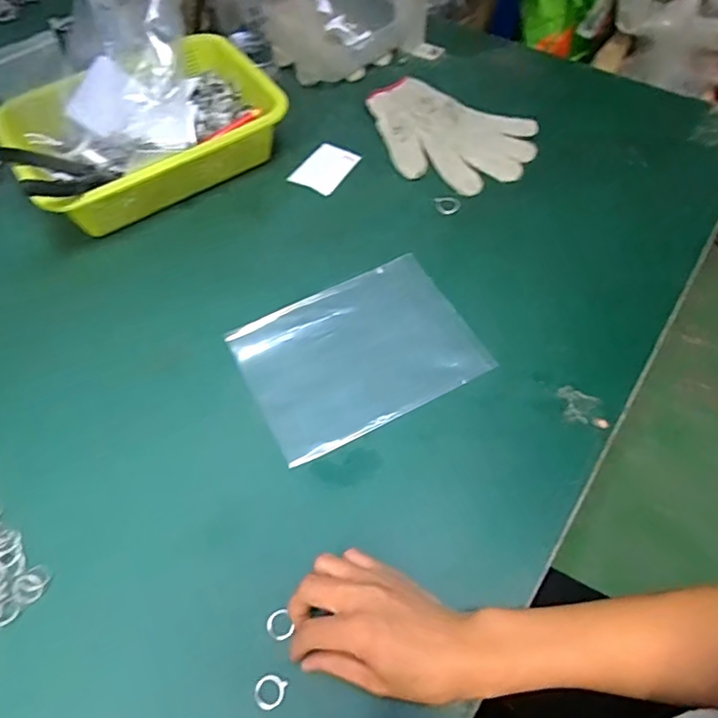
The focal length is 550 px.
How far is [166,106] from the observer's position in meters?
0.598

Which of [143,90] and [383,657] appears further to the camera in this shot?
[143,90]

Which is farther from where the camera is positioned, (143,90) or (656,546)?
(656,546)

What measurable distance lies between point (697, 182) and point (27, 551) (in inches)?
27.85

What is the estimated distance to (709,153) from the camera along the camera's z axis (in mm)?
631

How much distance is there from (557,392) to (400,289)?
0.562 ft

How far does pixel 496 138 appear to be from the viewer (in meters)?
0.660

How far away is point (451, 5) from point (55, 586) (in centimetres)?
244.7

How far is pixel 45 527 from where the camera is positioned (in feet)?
1.399

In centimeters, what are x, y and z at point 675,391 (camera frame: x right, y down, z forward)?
(74.4, 7.6, 130.5)

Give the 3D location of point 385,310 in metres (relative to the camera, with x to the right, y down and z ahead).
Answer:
(0.025, -0.046, 0.524)

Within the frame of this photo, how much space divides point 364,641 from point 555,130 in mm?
596

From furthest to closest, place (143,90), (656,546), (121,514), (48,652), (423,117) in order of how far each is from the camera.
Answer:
(656,546)
(423,117)
(143,90)
(121,514)
(48,652)

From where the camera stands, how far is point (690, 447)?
49.62 inches

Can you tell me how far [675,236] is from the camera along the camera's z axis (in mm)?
558

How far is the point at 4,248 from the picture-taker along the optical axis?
580mm

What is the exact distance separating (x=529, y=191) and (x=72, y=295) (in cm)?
49.3

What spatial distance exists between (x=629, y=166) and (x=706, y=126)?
0.543ft

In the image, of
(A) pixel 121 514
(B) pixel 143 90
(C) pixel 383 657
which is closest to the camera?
(C) pixel 383 657

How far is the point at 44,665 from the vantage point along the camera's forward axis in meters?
0.377

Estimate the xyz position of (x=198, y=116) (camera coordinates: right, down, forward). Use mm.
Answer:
(-178, -268, 613)

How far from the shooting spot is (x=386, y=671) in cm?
32.4

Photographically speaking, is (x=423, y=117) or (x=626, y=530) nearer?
(x=423, y=117)
